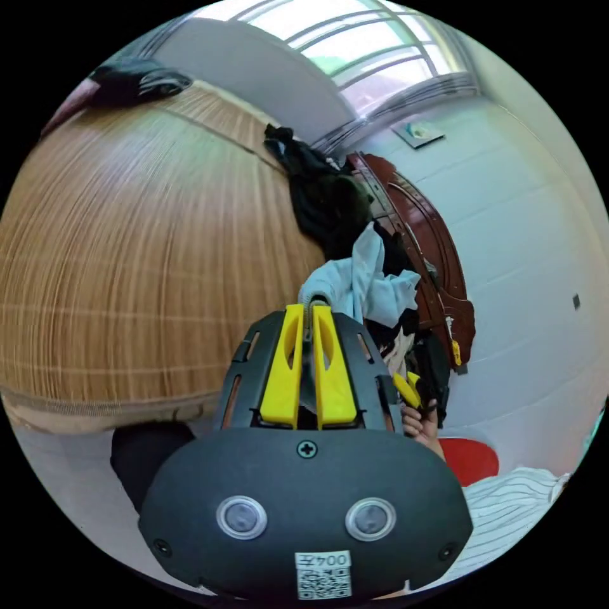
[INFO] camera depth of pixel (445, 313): 104 cm
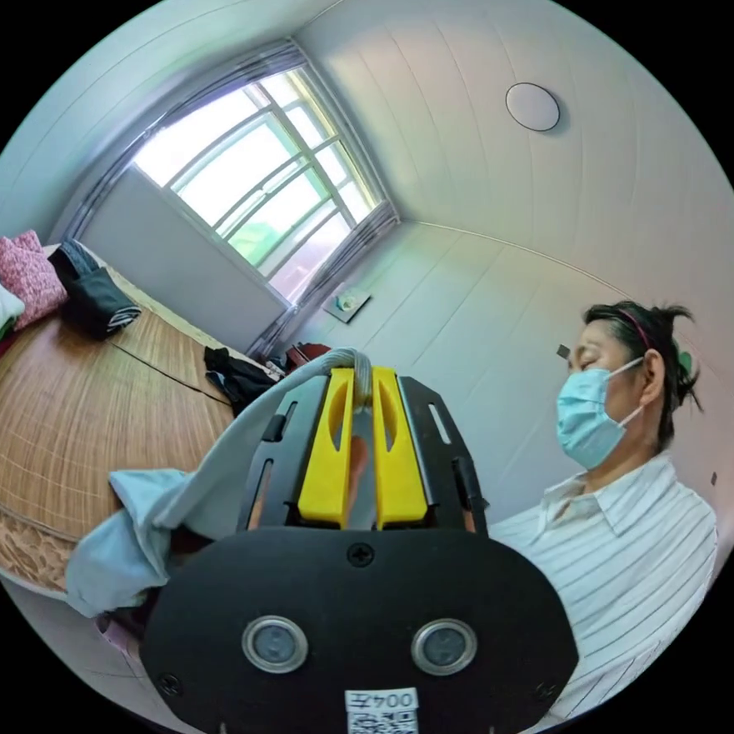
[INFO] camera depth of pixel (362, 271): 274 cm
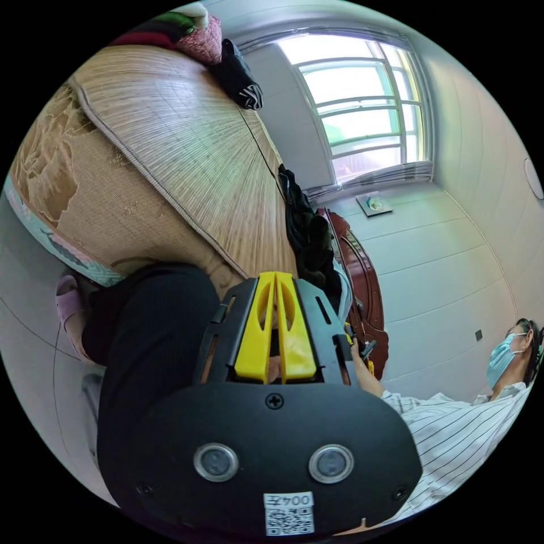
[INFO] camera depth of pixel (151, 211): 15 cm
